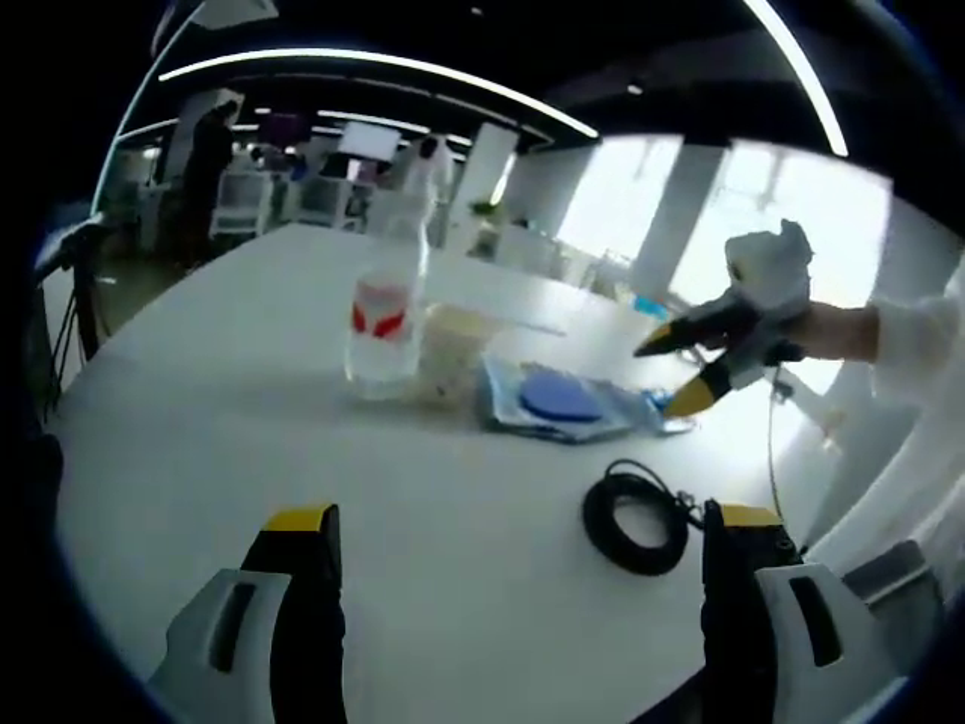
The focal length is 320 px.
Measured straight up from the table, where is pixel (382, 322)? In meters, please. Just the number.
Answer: 0.079
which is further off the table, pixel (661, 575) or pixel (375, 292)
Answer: pixel (375, 292)
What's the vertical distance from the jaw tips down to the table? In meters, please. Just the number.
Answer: 0.084
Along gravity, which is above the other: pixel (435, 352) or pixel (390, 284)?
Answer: pixel (390, 284)
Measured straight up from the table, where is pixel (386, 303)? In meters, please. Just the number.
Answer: 0.094
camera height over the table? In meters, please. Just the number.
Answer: 0.180
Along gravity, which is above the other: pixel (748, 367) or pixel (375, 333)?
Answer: pixel (748, 367)
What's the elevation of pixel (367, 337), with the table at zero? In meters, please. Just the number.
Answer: 0.062
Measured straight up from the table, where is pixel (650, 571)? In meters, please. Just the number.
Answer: 0.000
